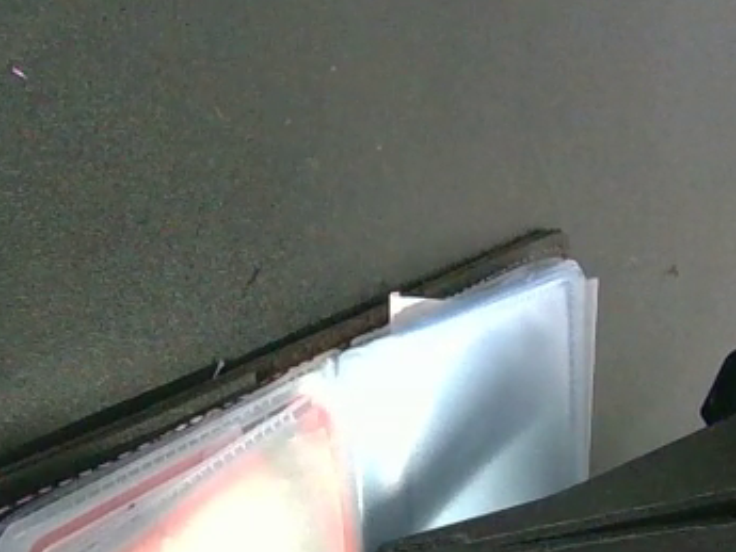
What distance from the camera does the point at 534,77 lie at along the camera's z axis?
185mm

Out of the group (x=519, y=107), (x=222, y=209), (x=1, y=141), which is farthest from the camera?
(x=519, y=107)

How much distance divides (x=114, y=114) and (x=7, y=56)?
0.59 inches

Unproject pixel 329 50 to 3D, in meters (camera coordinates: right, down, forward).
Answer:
(-0.006, -0.035, 0.136)

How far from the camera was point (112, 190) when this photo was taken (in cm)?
10.6

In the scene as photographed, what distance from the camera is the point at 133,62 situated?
108mm

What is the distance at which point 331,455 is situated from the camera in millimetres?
132

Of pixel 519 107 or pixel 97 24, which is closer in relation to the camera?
pixel 97 24

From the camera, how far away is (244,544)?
11.7 cm

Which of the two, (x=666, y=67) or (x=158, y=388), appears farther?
(x=666, y=67)

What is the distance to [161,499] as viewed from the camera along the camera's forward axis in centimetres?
10.6

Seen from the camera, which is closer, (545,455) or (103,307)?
(103,307)

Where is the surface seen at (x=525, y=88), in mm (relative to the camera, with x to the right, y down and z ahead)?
(32, -39, 183)

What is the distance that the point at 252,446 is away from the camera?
0.119 meters

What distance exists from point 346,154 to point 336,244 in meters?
0.015

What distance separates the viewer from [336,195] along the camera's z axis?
140mm

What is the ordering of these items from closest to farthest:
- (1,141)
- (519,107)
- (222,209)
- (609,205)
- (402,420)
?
(1,141) < (222,209) < (402,420) < (519,107) < (609,205)

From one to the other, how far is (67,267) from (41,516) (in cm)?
3.1

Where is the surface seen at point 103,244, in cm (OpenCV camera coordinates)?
(-3.4, -0.4, 10.6)

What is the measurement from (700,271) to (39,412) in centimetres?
22.9

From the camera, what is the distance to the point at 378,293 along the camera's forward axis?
150 mm

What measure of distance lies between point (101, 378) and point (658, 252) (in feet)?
0.598

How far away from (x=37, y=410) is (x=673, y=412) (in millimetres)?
220
